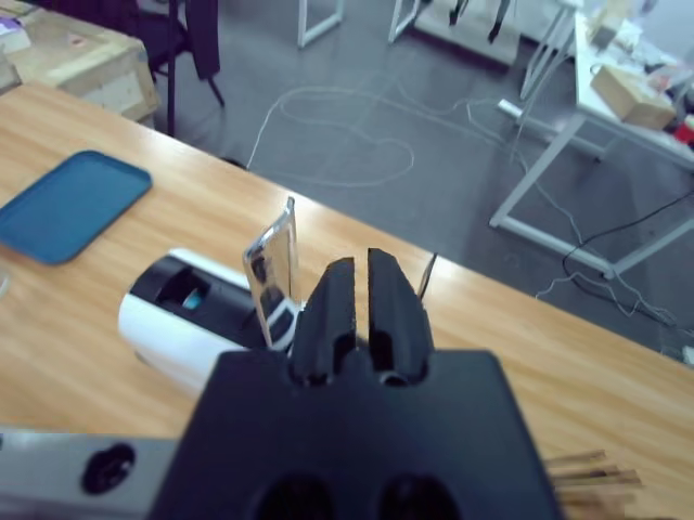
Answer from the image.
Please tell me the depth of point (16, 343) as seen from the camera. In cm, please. 42.6
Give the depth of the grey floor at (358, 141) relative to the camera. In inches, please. 78.8
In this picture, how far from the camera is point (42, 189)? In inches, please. 22.3
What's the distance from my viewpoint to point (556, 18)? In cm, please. 279.8
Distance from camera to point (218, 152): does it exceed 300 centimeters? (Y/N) N
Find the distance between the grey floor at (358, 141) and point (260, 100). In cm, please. 69.2
